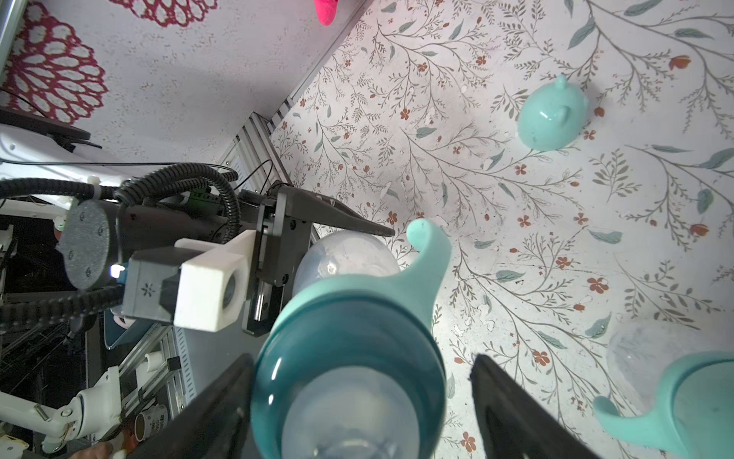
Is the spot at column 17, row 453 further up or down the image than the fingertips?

Down

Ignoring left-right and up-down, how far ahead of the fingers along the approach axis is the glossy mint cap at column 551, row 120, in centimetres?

23.6 centimetres

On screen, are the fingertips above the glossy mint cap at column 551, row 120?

No

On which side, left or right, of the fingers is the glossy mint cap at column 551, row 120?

Right

